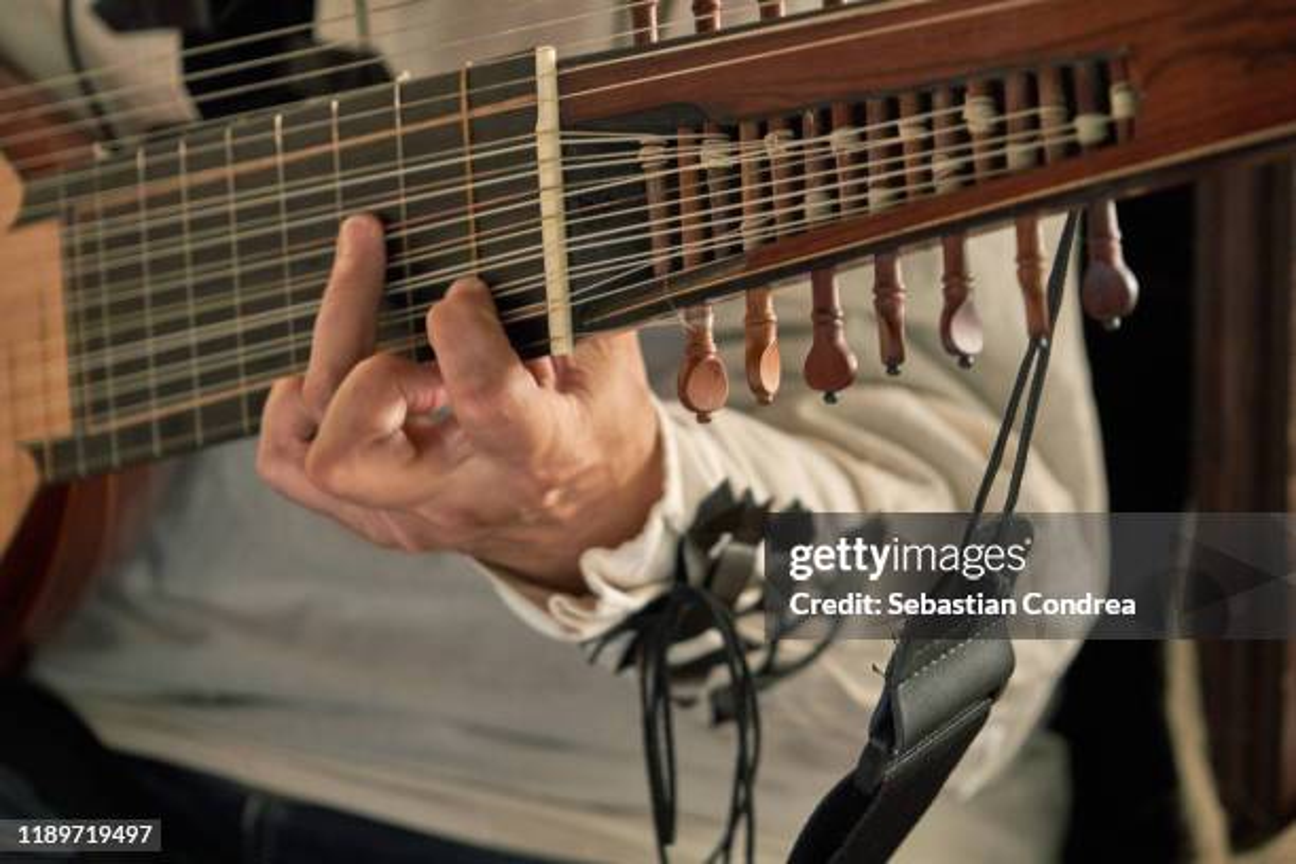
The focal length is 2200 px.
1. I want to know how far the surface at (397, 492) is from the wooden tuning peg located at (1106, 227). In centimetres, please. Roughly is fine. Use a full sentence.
The Euclidean distance from the surface at (397, 492) to the wooden tuning peg located at (1106, 227) measures 28 cm.
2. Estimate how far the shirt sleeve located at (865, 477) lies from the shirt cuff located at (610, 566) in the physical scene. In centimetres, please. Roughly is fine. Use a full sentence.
The actual distance between the shirt cuff located at (610, 566) and the shirt sleeve located at (865, 477) is close to 12 cm.
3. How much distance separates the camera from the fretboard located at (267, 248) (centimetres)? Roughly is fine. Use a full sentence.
From the look of it, the fretboard located at (267, 248) is 82 cm from the camera.
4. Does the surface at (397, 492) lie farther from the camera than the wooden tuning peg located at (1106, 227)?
yes
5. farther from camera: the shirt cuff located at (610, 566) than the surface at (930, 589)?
yes
